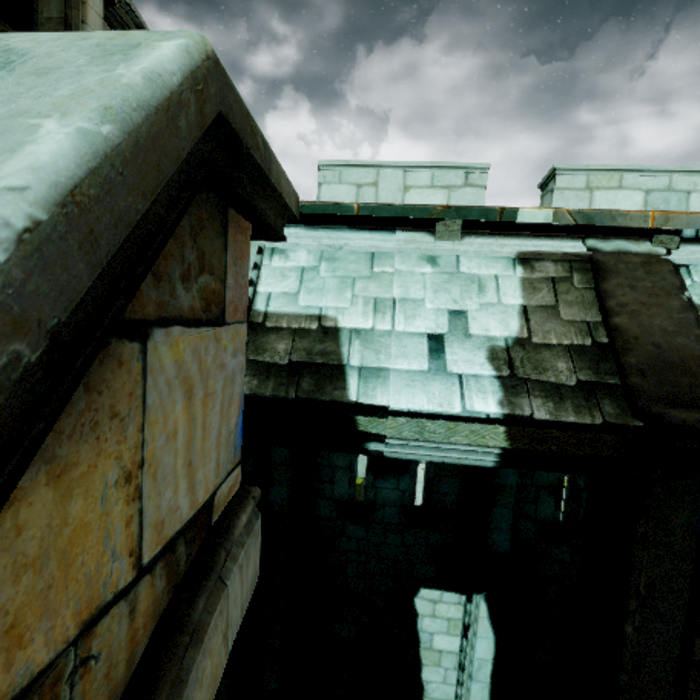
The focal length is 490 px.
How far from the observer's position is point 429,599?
319 inches

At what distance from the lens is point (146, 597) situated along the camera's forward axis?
1.53 meters

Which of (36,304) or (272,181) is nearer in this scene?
(36,304)

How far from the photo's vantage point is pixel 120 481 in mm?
1313

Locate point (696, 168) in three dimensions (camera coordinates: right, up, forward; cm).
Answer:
(479, 252, 754)

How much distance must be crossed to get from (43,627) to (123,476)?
42 cm

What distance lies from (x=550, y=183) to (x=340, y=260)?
468 cm

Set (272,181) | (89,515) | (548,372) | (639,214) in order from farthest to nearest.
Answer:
1. (639,214)
2. (548,372)
3. (272,181)
4. (89,515)

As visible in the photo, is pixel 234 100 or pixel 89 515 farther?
pixel 234 100

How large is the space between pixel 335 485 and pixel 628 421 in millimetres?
5197

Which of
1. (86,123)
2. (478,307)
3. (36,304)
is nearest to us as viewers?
(36,304)

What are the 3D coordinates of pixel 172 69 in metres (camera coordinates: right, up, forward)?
(-0.44, 0.69, 1.21)

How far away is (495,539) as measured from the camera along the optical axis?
772 centimetres

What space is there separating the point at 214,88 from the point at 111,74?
43cm

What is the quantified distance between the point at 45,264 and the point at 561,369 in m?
3.87

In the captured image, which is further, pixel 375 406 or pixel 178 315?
pixel 375 406

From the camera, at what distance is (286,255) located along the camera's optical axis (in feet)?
15.3

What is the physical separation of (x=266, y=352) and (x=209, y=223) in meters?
2.13

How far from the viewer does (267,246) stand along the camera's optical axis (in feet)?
15.5

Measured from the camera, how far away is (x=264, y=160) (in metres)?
2.21

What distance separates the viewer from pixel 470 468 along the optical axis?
7943mm

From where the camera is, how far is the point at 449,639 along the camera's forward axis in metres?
8.13

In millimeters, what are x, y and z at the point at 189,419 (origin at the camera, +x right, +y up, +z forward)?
(-627, -272, 1847)
